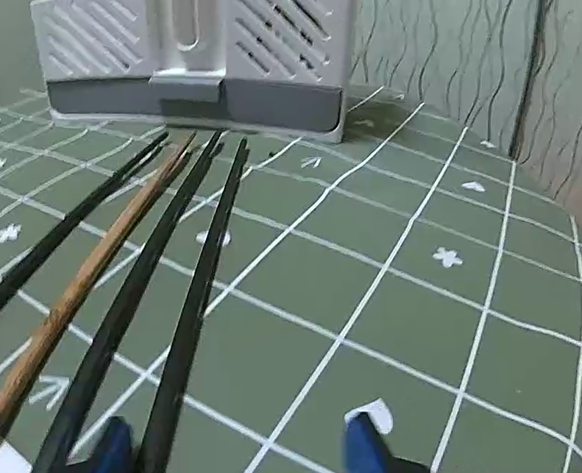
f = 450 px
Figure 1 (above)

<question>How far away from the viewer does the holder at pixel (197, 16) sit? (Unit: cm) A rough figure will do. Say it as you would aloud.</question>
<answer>Twenty-seven centimetres</answer>
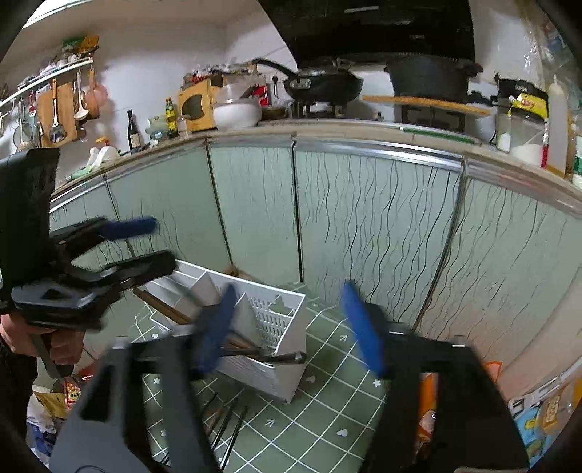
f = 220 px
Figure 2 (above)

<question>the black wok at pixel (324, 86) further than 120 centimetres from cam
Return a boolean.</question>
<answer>False</answer>
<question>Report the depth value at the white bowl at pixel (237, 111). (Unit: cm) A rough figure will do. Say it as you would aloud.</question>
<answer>Sixty-eight centimetres</answer>
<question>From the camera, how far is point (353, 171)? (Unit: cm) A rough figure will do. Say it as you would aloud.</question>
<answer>Fifty-one centimetres</answer>
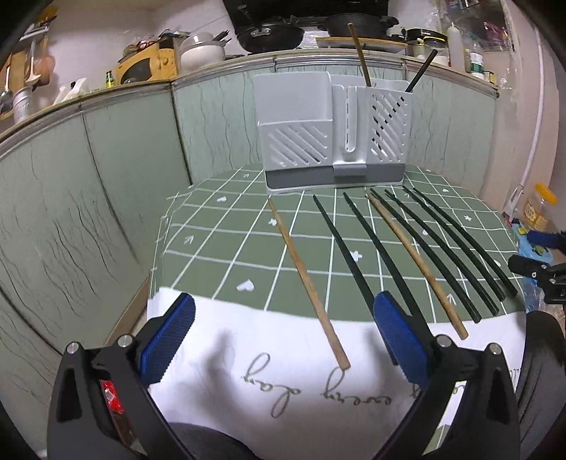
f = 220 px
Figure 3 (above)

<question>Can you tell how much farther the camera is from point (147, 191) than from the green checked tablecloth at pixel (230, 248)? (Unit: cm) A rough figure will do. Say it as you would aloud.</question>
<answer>Forty-five centimetres</answer>
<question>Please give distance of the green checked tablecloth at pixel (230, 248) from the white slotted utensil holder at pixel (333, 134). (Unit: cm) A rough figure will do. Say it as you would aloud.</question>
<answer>Twenty-one centimetres</answer>
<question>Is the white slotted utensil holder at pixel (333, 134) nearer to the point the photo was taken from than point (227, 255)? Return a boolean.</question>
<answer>False</answer>
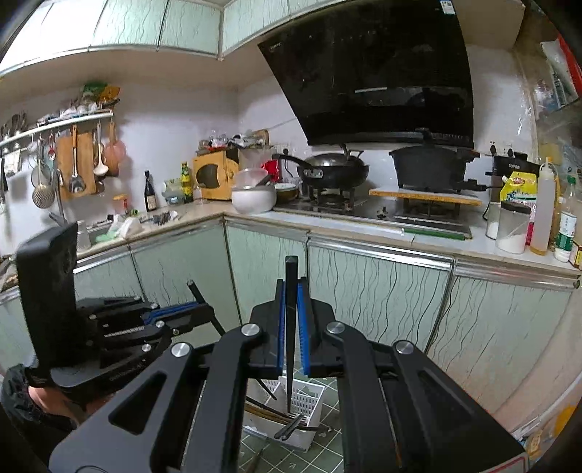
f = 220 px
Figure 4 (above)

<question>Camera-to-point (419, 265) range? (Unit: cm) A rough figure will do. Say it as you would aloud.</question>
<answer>Forty-nine centimetres</answer>
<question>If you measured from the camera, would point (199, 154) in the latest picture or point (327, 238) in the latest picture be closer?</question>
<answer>Point (327, 238) in the latest picture</answer>
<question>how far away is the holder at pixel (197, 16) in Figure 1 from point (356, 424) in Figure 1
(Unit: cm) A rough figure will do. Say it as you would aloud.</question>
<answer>Twenty-seven centimetres</answer>
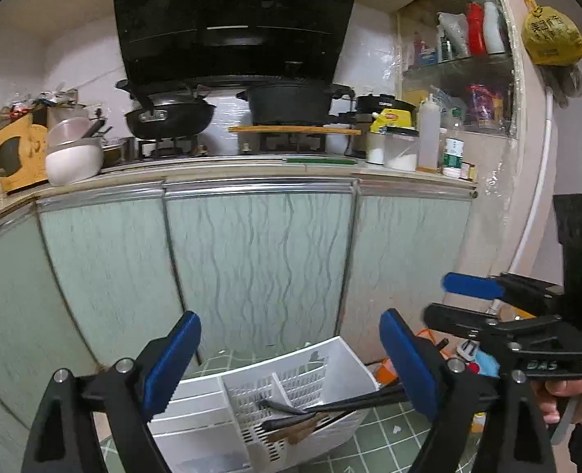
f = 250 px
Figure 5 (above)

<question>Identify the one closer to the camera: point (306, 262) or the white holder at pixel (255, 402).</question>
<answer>The white holder at pixel (255, 402)</answer>
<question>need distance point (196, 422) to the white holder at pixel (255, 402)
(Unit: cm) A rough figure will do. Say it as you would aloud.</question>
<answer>Ten centimetres</answer>
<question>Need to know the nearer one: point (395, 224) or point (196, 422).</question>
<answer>Point (196, 422)</answer>
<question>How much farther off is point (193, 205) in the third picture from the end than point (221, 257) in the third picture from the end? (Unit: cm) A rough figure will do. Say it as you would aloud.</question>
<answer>Nine centimetres</answer>
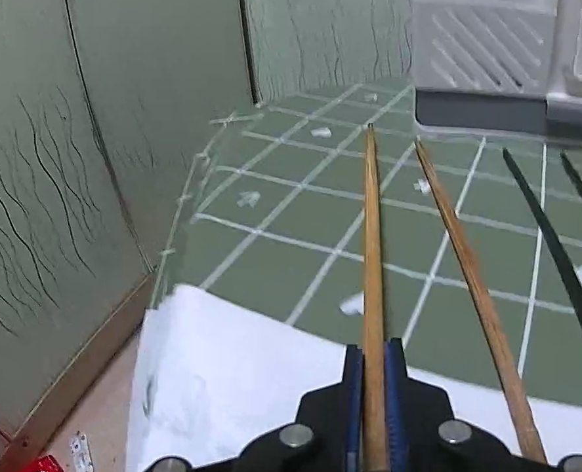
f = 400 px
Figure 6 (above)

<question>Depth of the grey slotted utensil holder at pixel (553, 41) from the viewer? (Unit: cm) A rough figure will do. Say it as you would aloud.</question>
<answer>Twenty-two centimetres</answer>
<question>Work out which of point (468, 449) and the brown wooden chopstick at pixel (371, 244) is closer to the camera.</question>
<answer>Point (468, 449)</answer>
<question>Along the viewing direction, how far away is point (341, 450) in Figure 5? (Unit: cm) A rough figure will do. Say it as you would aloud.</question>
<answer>Twenty-six centimetres</answer>
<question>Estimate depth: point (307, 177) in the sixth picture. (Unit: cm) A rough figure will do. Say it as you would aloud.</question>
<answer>Twenty-six centimetres</answer>
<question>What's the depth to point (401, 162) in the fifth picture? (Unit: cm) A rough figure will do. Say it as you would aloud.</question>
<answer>Sixty-two centimetres</answer>
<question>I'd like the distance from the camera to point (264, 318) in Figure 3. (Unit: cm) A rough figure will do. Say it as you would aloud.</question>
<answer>Sixteen centimetres</answer>
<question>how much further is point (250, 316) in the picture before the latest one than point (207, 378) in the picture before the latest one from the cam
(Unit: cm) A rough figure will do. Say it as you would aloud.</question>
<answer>Forty-eight centimetres</answer>
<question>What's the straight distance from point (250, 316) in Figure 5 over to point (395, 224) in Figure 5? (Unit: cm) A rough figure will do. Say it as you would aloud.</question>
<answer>Forty-seven centimetres</answer>
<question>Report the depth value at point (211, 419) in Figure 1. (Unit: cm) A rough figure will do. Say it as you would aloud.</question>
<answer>Thirteen centimetres</answer>
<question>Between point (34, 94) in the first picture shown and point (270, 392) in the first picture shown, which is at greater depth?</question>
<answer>Point (34, 94) in the first picture shown</answer>
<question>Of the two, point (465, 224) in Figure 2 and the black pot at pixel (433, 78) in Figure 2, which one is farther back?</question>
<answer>The black pot at pixel (433, 78) in Figure 2</answer>
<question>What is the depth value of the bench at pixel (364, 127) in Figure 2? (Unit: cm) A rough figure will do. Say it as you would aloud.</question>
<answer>Forty-six centimetres</answer>
